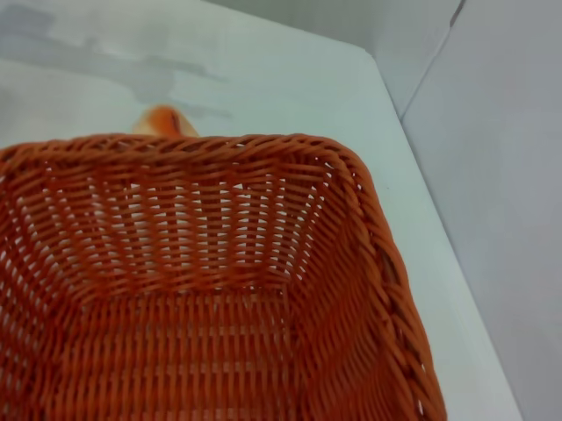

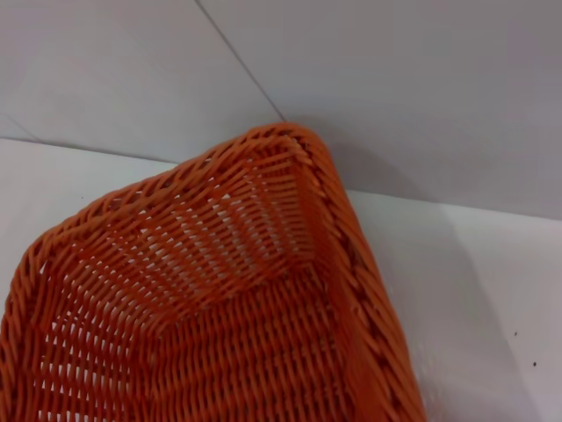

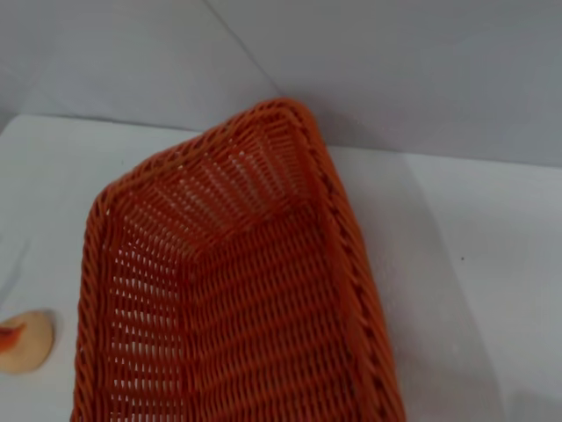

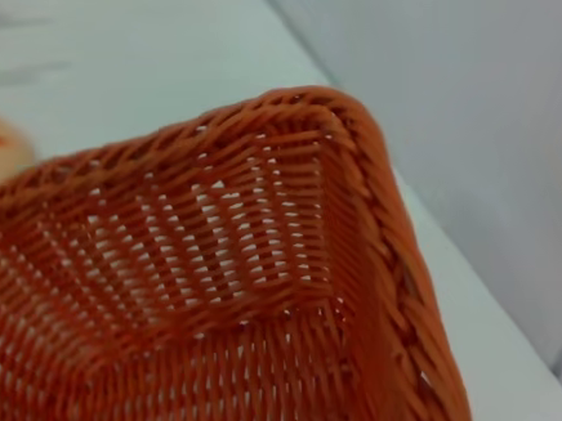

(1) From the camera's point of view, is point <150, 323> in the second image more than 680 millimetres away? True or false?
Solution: false
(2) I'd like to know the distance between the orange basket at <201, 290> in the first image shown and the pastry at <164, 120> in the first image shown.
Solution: 147 millimetres
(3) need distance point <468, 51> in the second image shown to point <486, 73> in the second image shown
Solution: That's roughly 13 millimetres.
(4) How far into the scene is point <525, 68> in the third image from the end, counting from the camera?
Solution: 194 millimetres.
